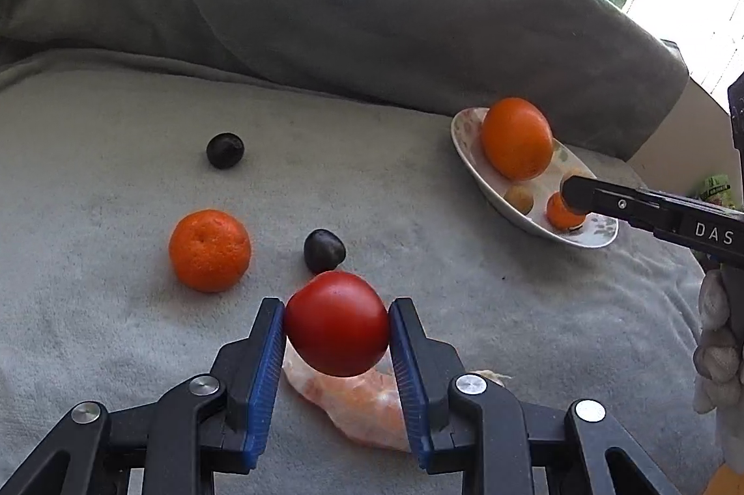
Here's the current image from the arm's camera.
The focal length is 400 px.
Input: Measured side to side, is the red fruit @ (336,319) larger than 50 millimetres? (yes/no)
Output: No.
Input: Tell me the distance between the camera and the red fruit @ (336,319). A rough figure will do. Don't use digits.
Output: One hundred six millimetres.
Input: Please identify which of the small dark round fruit @ (321,251) and the white floral plate is nearest the camera.
Output: The small dark round fruit.
Input: depth of the grey plush blanket @ (10,292)
A rough figure will do. Don't use digits.
Output: One hundred forty-six millimetres.
Input: What is the Euclidean distance between the small dark round fruit @ (321,251) and the red fruit @ (336,319)? A rough figure will do. Don't use digits.
Output: One hundred four millimetres.
